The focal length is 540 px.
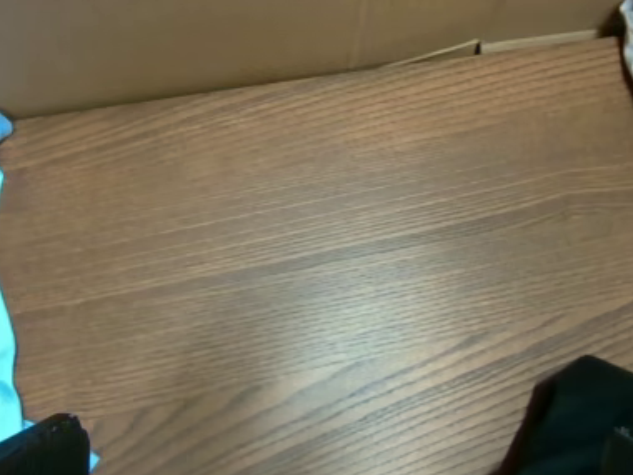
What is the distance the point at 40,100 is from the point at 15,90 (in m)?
0.021

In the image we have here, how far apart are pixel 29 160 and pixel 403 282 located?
1.065ft

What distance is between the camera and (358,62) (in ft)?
1.668

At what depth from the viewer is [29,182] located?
1.490ft

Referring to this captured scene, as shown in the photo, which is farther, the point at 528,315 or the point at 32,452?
the point at 528,315

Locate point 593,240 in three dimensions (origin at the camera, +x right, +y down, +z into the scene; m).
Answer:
(0.246, 0.003, 0.464)

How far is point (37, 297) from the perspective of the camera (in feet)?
1.399

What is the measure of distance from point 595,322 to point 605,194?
120 mm

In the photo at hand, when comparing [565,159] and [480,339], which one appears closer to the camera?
[480,339]

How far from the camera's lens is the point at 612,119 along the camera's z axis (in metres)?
0.502

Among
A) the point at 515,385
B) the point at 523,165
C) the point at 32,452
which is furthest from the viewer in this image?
the point at 523,165

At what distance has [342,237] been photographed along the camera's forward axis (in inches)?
17.86

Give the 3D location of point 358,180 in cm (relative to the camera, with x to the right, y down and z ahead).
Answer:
(3.8, -4.9, 47.0)

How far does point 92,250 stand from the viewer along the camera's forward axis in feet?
1.443

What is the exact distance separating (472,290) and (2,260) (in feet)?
1.231

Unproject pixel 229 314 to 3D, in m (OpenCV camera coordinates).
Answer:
(-0.068, 0.061, 0.430)

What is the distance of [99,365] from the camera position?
41.3 centimetres

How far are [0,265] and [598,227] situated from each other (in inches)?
19.65

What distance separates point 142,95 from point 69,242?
14.0 cm

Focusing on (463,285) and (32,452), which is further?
(463,285)

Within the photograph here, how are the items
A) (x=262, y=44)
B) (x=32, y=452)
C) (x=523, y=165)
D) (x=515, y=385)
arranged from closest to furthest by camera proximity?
(x=32, y=452) → (x=515, y=385) → (x=262, y=44) → (x=523, y=165)

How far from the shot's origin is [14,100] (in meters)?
0.447

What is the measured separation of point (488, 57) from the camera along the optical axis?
51.5 centimetres
